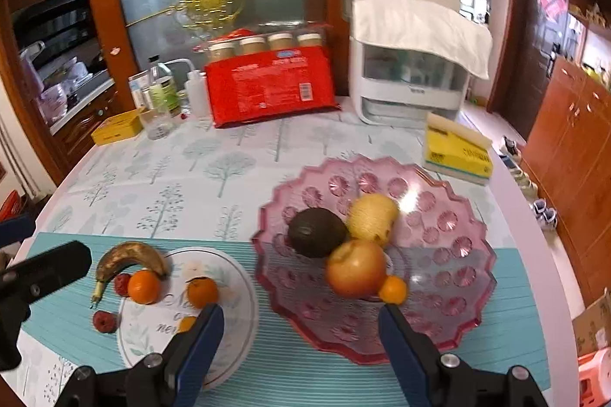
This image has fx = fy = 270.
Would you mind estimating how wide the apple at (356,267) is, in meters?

0.063

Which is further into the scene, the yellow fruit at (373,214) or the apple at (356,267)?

yellow fruit

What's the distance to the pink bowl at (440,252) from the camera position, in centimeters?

30.6

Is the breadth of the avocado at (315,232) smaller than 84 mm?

Yes.

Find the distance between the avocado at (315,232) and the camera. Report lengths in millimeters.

278

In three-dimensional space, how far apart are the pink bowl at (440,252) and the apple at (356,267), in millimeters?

138

